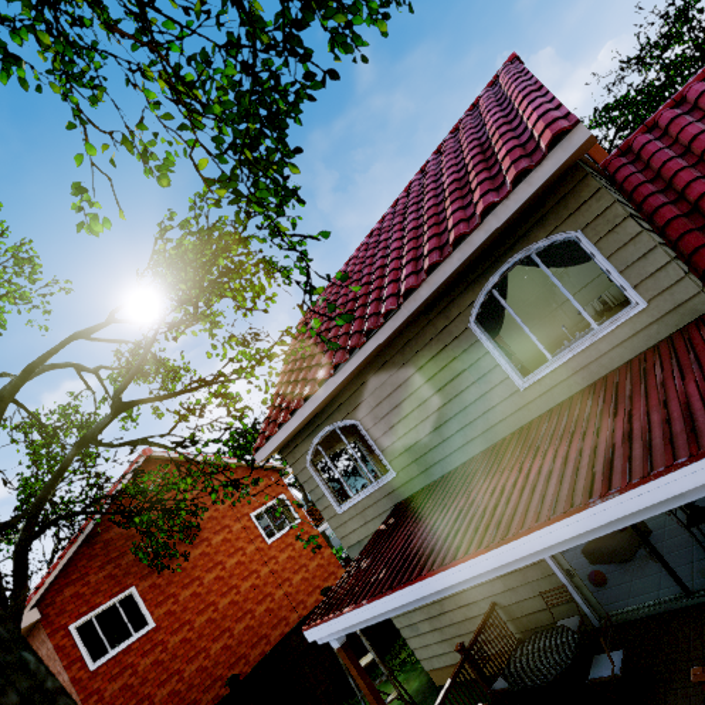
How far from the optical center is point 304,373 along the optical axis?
33.0 feet

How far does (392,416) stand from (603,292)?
4.68m

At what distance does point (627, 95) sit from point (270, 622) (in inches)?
798

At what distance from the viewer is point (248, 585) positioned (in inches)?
635

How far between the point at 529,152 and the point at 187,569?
15.8 metres

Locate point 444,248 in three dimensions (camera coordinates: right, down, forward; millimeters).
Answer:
(1401, -1546, 7098)

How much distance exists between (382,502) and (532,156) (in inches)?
258

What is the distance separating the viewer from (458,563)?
4.52 m

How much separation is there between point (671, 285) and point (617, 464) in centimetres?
304

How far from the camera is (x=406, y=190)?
1173 cm

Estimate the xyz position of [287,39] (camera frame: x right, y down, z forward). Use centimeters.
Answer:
(-53, -251, 385)

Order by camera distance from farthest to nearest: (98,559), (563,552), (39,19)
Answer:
(98,559)
(563,552)
(39,19)

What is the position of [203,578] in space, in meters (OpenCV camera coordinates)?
(-5.26, 8.01, 15.35)

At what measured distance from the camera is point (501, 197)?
6.27 meters

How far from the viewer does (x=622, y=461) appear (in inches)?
156

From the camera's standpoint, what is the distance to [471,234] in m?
6.62

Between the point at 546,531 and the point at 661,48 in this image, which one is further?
the point at 661,48

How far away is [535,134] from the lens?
638 centimetres

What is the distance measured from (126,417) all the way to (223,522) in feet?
28.3

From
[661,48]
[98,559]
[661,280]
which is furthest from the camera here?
[661,48]

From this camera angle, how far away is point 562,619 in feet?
22.5

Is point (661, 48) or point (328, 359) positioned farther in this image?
point (661, 48)

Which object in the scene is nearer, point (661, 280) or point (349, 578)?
point (661, 280)
